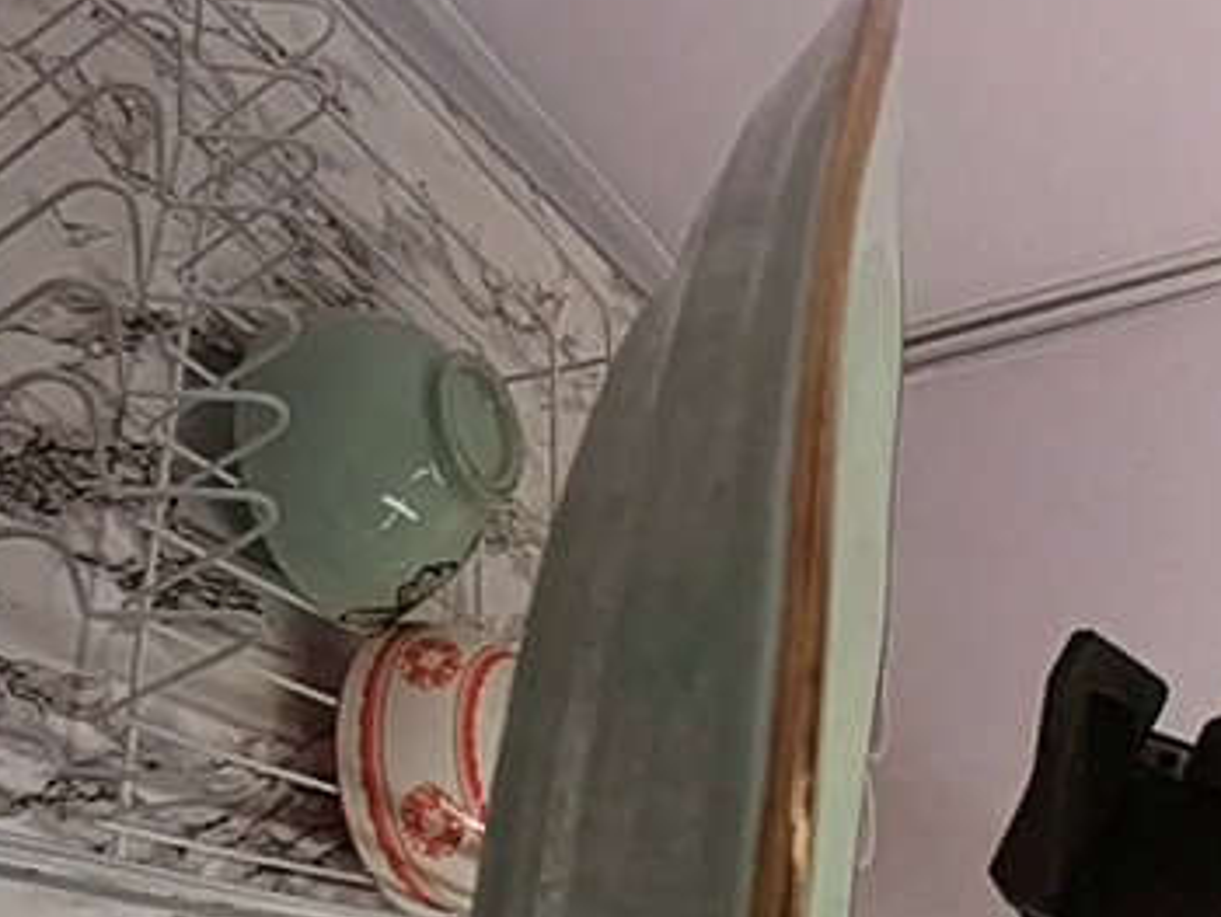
what's the camera-frame offset from the small red-and-white patterned bowl seen at (416, 775) to the smooth pale green cup seen at (343, 465) (left/right, up/down, forward/back)?
[A] 24 millimeters left, 102 millimeters down and 7 millimeters forward [B] 24 millimeters right, 102 millimeters down and 7 millimeters forward [C] 24 millimeters left, 102 millimeters up and 7 millimeters forward [D] 24 millimeters right, 102 millimeters up and 7 millimeters forward
-> C
Is the smooth pale green cup wider than 78 millimeters across?
[A] Yes [B] No
-> A
